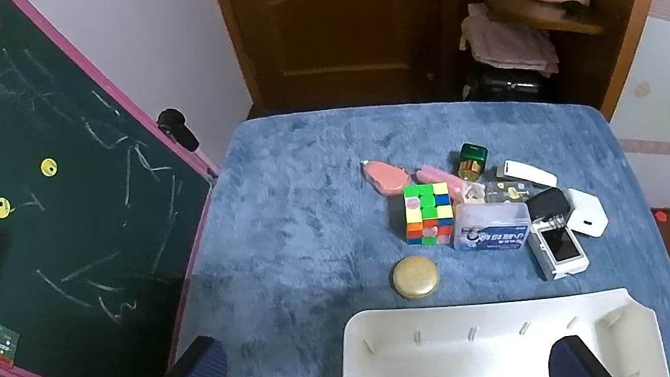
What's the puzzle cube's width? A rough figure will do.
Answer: approx. 5cm
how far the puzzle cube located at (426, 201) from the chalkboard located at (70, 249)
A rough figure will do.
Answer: approx. 51cm
